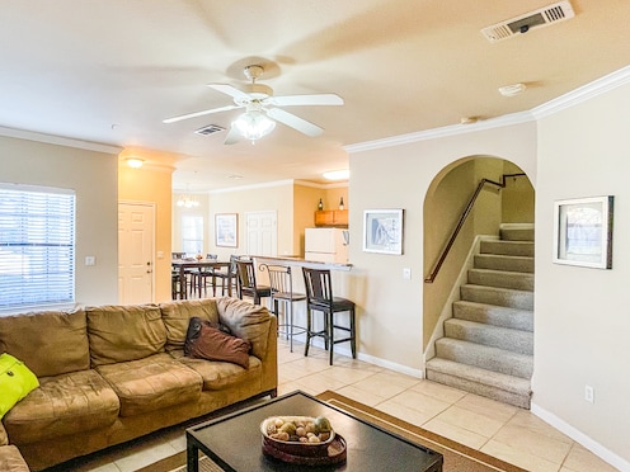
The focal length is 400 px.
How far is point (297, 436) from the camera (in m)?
1.898
